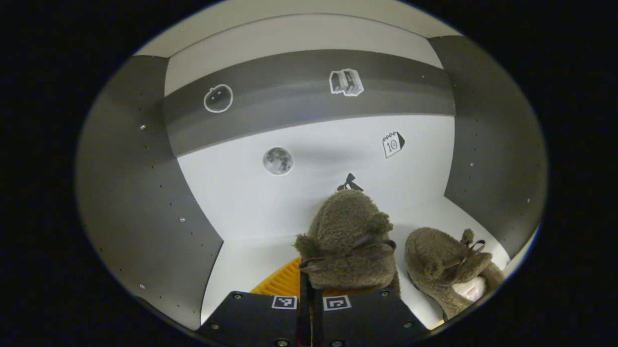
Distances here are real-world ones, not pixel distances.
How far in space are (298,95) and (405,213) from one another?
30.1 centimetres

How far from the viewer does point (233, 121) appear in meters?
0.177

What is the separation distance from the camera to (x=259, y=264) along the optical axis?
0.693 ft

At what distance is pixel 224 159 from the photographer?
0.198m

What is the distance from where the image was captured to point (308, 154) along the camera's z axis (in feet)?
0.682

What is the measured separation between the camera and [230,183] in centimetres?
21.6

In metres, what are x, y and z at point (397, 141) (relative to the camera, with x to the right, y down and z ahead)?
(0.133, -0.055, 0.209)

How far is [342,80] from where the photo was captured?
16.5 cm

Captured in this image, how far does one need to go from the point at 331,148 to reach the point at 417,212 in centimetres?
23.7

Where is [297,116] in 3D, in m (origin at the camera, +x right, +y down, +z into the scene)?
(-0.014, -0.080, 0.184)

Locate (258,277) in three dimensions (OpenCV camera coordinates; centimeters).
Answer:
(-7.8, 18.2, 18.6)

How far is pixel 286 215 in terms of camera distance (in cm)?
25.1

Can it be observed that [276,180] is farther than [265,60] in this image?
Yes

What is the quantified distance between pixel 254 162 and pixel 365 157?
0.513ft

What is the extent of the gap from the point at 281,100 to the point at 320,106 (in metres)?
0.049

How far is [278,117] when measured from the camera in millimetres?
183

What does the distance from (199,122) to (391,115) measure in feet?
0.878

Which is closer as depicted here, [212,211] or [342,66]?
[342,66]

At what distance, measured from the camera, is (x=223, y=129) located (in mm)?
180

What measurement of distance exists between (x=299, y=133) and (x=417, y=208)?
0.937 ft
